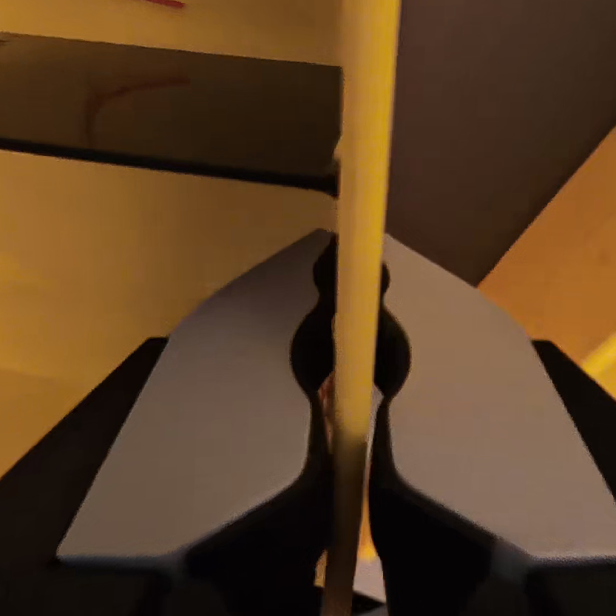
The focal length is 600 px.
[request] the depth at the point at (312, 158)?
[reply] Estimated at 103mm.
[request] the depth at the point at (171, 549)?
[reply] Estimated at 68mm.
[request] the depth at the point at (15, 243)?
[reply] Estimated at 211mm.
